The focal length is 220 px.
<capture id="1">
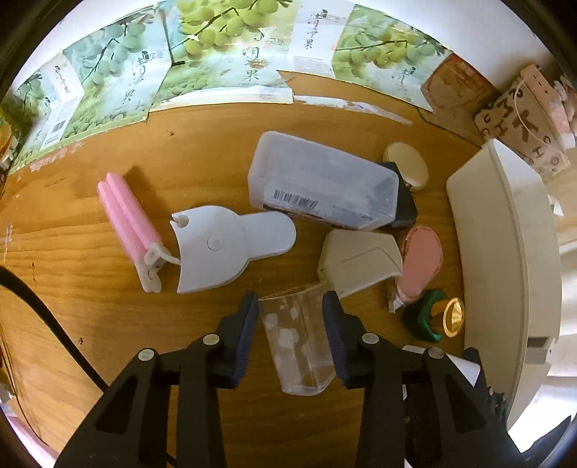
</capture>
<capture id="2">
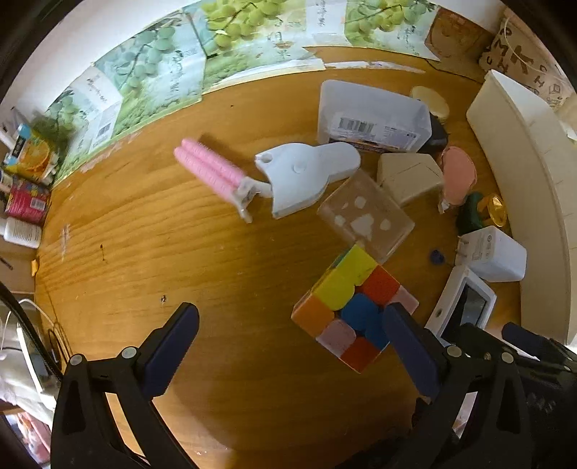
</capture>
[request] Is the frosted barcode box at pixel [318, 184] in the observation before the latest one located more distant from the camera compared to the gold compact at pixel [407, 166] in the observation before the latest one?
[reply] No
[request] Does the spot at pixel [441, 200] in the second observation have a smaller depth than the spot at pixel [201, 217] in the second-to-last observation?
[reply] No
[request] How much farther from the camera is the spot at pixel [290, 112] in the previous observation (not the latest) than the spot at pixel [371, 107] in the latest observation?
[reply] 2.3 inches
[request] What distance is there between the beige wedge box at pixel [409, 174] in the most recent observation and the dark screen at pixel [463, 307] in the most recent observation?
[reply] Around 4.6 inches
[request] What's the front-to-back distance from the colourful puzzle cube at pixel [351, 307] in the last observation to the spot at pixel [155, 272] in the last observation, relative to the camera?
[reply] Around 2.5 inches
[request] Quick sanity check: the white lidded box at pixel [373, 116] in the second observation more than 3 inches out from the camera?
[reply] Yes
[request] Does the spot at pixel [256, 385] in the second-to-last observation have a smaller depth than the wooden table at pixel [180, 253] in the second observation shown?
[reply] Yes
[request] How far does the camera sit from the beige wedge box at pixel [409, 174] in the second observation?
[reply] Around 6.0 inches
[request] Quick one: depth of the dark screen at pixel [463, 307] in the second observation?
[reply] Around 5.2 inches
